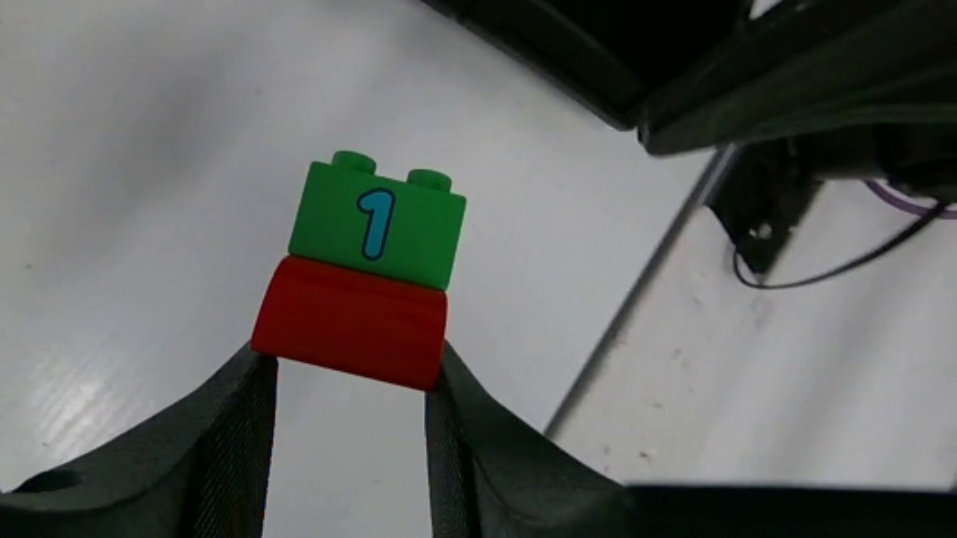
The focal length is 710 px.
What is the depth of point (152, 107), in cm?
26.9
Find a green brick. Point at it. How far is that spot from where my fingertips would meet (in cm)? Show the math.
Where the fingertips would meet: at (351, 351), depth ≈ 14.9 cm
Green brick: at (348, 209), depth ≈ 13.5 cm
Forward = object depth - fingertip depth = 13.5 - 14.9 = -1.4 cm
Right of the fingertips ≈ 0.0 cm
Down from the fingertips ≈ -2.9 cm
Straight-line distance = sqrt(forward^2 + right^2 + down^2) = sqrt((-1.4)^2 + 0.0^2 + (-2.9)^2) = 3.2 cm
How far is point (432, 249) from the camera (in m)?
0.13
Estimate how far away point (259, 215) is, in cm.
29.5
